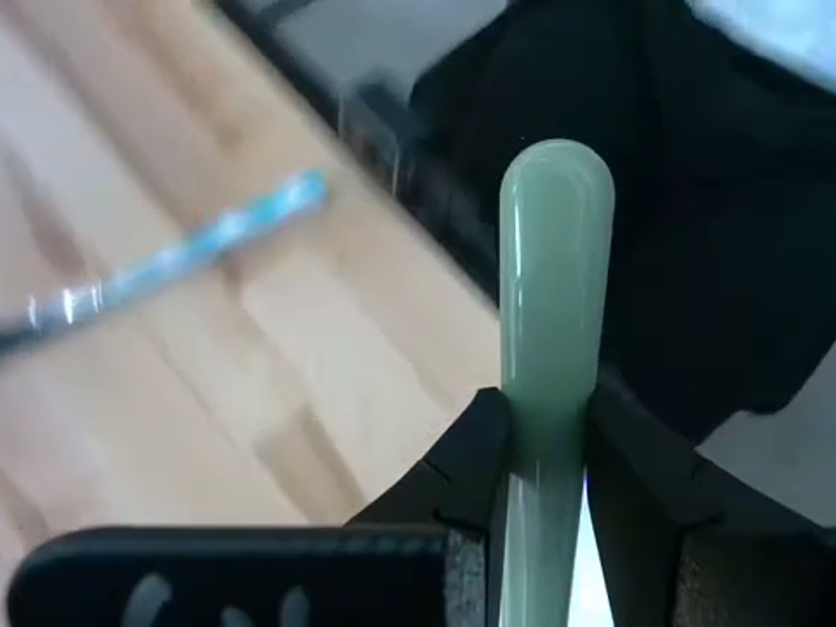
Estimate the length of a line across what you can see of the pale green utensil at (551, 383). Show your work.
Actual span ≈ 1.6 cm
Opposite edges: (502, 383), (594, 383)
Span in pixels = 594 - 502 = 92 px
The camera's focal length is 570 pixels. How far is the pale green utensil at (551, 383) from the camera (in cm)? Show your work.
Depth = focal length · actual span / span in pixels = 570 · 1.6 / 92 = 9.9 cm
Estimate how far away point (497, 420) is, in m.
0.088
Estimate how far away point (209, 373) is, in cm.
26.4
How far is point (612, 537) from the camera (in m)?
0.080
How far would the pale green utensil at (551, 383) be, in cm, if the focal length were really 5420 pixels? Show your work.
Depth = focal length · actual span / span in pixels = 5420 · 1.6 / 92 = 94.3 cm
